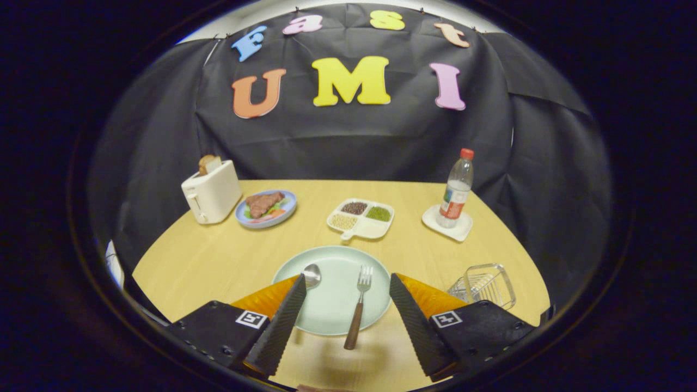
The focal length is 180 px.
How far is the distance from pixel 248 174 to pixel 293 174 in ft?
0.876

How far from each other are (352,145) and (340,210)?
43.1 cm

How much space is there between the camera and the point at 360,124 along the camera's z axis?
2.401 ft

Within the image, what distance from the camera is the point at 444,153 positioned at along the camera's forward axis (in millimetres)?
771

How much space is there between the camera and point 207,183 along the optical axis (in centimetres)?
34.0

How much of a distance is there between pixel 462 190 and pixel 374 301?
326mm

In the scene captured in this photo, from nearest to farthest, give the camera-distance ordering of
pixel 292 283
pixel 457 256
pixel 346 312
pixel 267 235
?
pixel 292 283
pixel 346 312
pixel 457 256
pixel 267 235

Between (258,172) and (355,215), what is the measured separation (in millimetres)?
656

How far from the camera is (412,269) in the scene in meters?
0.299

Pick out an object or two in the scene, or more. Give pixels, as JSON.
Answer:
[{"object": "desk", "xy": [206, 262]}]

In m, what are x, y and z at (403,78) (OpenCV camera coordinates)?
(0.235, -0.659, 0.600)

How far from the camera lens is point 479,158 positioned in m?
0.723

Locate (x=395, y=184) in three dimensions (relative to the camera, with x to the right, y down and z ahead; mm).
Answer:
(163, -68, 672)

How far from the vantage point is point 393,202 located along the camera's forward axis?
1.793 feet

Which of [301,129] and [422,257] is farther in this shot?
[301,129]

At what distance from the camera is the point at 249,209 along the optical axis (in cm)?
45.5

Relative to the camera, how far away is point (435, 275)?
278 mm

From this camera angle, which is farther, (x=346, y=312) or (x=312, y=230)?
(x=312, y=230)
